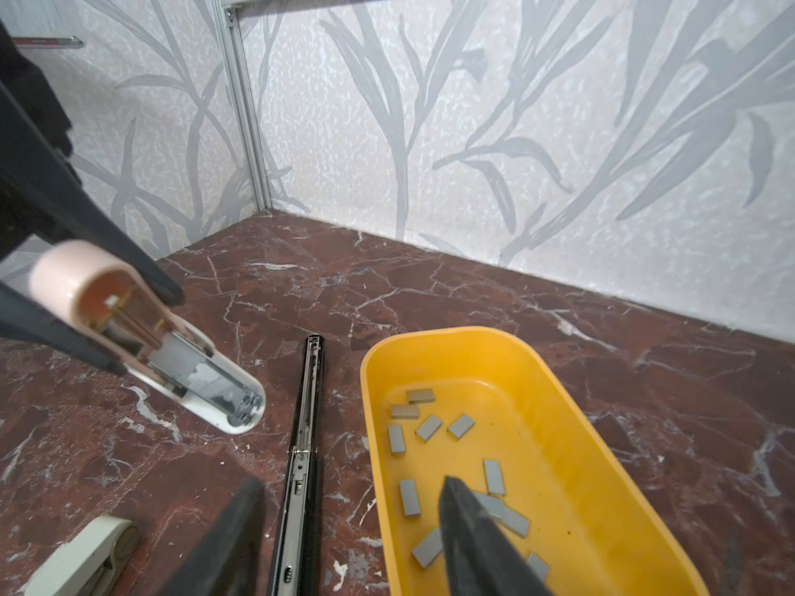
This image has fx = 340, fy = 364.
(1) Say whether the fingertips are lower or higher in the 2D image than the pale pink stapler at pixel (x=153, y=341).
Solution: lower
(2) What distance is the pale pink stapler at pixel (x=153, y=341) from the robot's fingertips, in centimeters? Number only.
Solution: 8.4
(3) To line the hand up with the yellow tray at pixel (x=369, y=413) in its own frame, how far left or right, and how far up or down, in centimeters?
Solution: right by 1.9; down by 11.0
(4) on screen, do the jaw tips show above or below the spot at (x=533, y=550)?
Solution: above
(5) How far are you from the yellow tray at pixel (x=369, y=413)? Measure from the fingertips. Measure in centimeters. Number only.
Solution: 18.0
